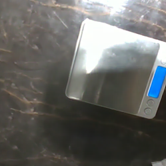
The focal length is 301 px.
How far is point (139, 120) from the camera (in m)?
0.426
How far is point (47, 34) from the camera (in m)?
0.388
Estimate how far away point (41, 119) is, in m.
0.420
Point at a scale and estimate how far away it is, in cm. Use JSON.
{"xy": [120, 68], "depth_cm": 39.9}
